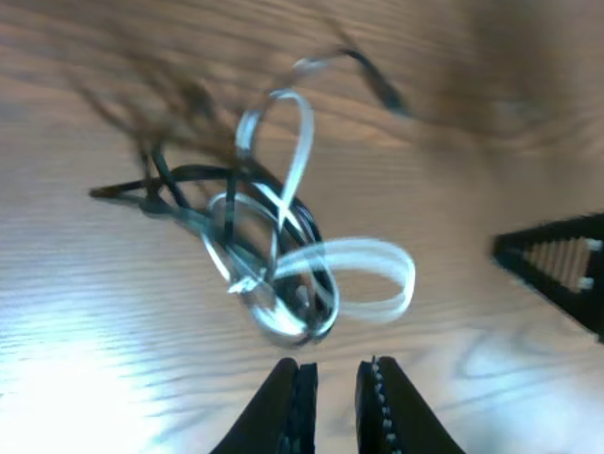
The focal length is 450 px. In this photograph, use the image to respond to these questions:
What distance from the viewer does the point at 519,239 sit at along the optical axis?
0.877ft

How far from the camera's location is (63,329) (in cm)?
25.8

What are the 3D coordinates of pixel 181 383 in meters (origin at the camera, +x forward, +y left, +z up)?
(0.294, 0.077, -0.101)

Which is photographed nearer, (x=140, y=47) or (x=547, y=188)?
(x=140, y=47)

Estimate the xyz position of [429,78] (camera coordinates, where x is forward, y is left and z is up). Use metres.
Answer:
(0.364, -0.107, 0.124)

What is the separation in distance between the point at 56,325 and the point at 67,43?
15.2cm

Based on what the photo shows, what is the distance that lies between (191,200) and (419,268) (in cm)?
20.6

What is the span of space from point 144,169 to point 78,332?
0.100m

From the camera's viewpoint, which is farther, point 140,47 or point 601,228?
point 140,47

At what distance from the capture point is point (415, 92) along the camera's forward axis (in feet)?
1.178

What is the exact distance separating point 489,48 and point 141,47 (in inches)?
11.93

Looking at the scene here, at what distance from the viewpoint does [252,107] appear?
29.4 cm

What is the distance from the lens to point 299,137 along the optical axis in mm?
314

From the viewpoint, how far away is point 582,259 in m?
0.234

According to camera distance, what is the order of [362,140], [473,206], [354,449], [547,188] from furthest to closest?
[547,188]
[473,206]
[354,449]
[362,140]

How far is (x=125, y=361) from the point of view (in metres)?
0.276

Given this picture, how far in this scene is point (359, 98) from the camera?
0.333 metres

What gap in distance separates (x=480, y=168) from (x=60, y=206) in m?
0.338

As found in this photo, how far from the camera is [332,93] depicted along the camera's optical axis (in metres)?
0.322

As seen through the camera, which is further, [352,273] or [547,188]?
[547,188]

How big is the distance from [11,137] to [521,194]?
426mm

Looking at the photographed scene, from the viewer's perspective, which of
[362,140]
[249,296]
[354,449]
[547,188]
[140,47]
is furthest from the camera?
[547,188]

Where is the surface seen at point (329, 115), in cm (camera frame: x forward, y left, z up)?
(32.3, -2.1, 8.1)
